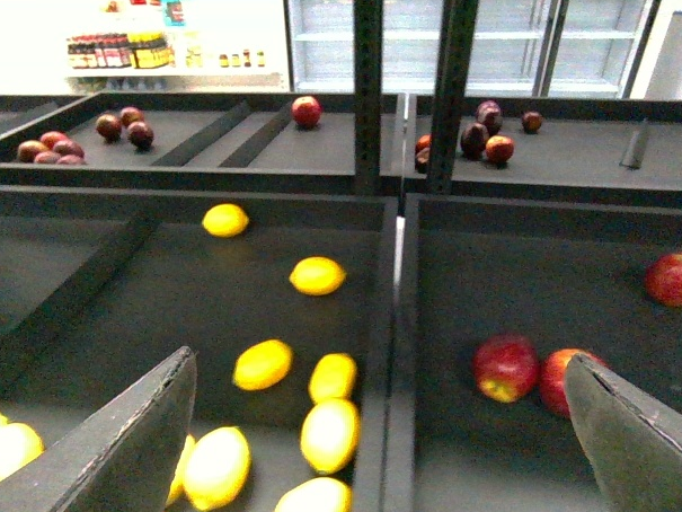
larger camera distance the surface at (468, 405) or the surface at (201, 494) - the surface at (468, 405)
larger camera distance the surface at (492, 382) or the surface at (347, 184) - the surface at (347, 184)
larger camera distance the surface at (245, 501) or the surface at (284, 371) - the surface at (284, 371)
